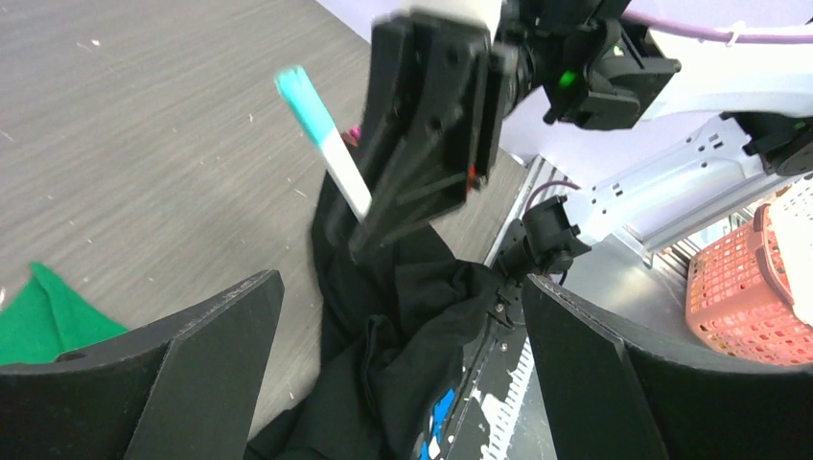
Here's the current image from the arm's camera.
- So is the green cloth at (x=52, y=323) left of the fingers, or right of them?
1) left 2) right
- 1
- how far from the black cloth at (x=410, y=299) are the gripper tips right now
1) 13 inches 2) 25 inches 3) 7 inches 4) 47 inches
- 1
- What's the along-axis gap between the gripper tips and the green cloth at (x=52, y=323)?
1) 3 inches 2) 13 inches 3) 24 inches 4) 7 inches
- 1
